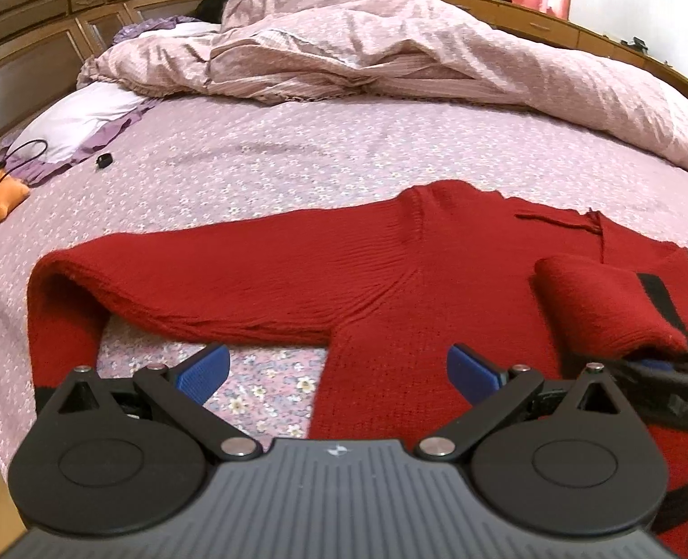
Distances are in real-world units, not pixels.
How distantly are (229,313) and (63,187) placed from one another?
0.433 m

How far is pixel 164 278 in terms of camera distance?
234 mm

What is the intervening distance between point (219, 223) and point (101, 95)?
0.704m

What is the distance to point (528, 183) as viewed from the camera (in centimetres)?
37.8

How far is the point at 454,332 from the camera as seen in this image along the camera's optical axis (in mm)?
220

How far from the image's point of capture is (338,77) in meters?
0.552

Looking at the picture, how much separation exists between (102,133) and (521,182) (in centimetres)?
75.0

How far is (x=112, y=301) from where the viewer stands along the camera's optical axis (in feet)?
0.625

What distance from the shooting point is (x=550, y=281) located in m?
0.230

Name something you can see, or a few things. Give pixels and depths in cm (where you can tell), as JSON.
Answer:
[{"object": "black cable", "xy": [20, 149]}, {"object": "rumpled pink quilt", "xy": [384, 52], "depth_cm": 49.6}, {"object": "orange soft toy", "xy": [4, 199]}, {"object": "bed", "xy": [294, 161], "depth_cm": 40.0}, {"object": "pale pillow", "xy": [76, 124], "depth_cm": 48.8}, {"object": "black band", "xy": [658, 295]}]

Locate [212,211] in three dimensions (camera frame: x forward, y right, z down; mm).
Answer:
(325, -137, -70)

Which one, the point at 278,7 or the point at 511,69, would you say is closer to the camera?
the point at 511,69

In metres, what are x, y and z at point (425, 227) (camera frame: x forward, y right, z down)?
(0.282, 0.070, -0.044)

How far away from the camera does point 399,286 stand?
245 mm

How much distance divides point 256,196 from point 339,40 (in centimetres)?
42.1

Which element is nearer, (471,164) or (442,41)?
(471,164)

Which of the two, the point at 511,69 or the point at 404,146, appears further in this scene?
the point at 511,69

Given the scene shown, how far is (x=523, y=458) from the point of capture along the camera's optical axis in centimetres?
5.2
